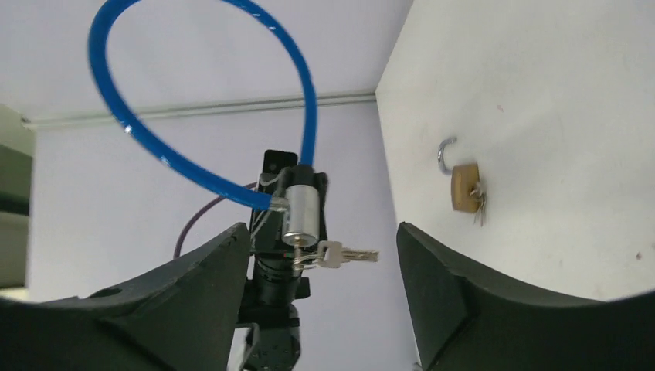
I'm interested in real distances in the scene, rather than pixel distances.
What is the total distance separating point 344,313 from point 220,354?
0.810 m

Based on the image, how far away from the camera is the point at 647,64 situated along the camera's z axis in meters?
0.230

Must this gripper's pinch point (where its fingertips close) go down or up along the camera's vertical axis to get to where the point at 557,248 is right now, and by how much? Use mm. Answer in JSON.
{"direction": "down", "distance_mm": 46}

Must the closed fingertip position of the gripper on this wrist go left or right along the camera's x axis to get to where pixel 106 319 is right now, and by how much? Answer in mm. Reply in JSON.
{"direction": "left", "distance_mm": 33}

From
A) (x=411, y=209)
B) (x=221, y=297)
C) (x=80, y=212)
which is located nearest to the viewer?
(x=221, y=297)

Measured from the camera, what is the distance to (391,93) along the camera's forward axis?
2.579ft

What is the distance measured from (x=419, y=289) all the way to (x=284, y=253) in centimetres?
20.1

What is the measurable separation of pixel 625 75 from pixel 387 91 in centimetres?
59.9

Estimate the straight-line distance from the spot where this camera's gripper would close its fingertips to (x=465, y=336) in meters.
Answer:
0.083

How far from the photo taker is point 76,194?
829 mm

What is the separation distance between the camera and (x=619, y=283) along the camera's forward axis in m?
0.260

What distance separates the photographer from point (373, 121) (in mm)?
1009

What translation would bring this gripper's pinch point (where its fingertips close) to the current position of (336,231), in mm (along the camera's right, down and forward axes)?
(30, 113, 760)

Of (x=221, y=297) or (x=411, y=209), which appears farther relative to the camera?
(x=411, y=209)

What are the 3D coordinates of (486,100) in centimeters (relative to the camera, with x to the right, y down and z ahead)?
(20.4, -10.5, 41.8)

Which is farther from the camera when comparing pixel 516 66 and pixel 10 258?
pixel 10 258

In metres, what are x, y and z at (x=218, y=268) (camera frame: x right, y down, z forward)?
(-0.034, 0.027, 0.104)

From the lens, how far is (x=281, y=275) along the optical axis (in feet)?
1.107

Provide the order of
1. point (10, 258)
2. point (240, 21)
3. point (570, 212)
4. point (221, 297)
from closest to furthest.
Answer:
1. point (221, 297)
2. point (570, 212)
3. point (240, 21)
4. point (10, 258)

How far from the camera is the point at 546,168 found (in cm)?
32.7

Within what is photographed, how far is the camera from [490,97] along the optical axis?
40.8 centimetres

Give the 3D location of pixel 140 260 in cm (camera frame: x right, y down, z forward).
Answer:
(-46.1, 19.0, 81.4)

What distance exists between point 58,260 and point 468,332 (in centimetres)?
99.5

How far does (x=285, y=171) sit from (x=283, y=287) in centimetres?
14.8

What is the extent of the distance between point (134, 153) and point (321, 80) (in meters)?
0.533

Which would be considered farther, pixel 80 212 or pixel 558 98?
pixel 80 212

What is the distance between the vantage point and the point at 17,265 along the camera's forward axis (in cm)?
152.9
